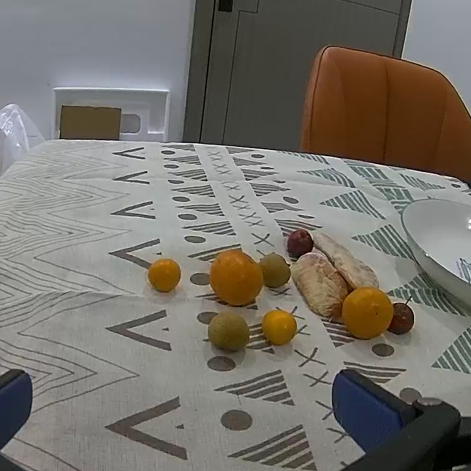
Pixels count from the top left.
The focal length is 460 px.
1. After a left-right flip of the picture, where would the red fruit at [299, 241] sit relative to the small greenish-brown round fruit at [227, 330]: left or right?
left
2. If paper is unrolled rightward across the image from beyond both, which of the small greenish-brown round fruit at [227, 330] or the red fruit at [299, 241] vanishes under it second?
the red fruit
